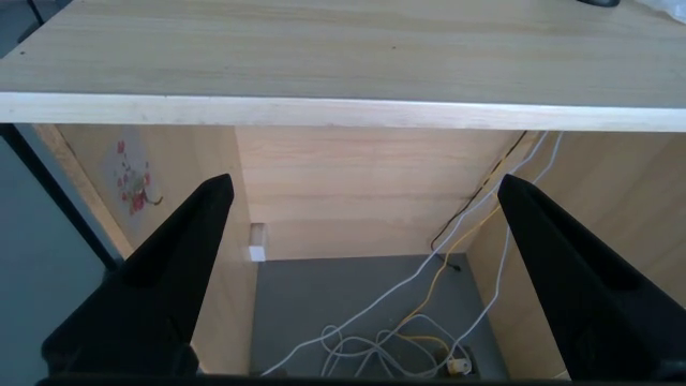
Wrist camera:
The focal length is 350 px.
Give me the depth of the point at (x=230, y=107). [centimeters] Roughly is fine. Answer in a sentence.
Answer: The z-distance from the camera to the point at (x=230, y=107) is 21 centimetres.
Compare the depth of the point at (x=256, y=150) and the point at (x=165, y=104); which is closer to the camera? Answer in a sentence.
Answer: Comparing how far the point at (x=256, y=150) and the point at (x=165, y=104) are from the camera, the nearer is the point at (x=165, y=104).
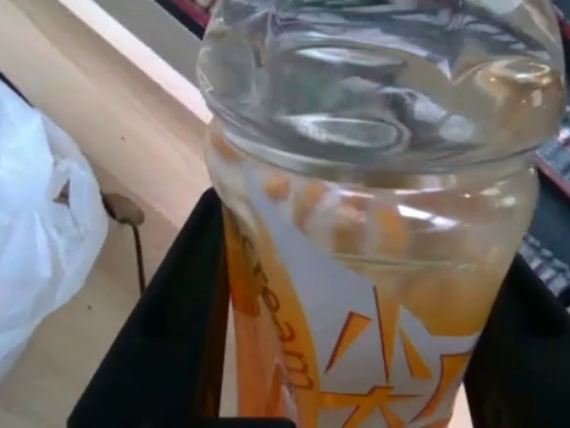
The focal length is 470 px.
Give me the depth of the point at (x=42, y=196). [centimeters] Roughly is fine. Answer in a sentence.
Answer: The z-distance from the camera to the point at (x=42, y=196) is 34 centimetres.
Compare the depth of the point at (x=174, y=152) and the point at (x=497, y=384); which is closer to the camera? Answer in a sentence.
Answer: Comparing how far the point at (x=174, y=152) and the point at (x=497, y=384) are from the camera, the nearer is the point at (x=497, y=384).
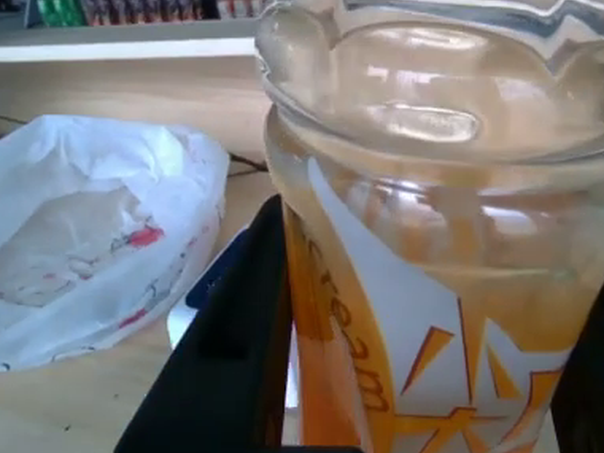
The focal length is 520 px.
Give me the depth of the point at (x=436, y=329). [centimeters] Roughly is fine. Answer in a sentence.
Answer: The z-distance from the camera to the point at (x=436, y=329) is 8 centimetres.
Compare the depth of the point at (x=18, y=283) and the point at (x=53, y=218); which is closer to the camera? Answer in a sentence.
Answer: Comparing how far the point at (x=18, y=283) and the point at (x=53, y=218) are from the camera, the nearer is the point at (x=18, y=283).
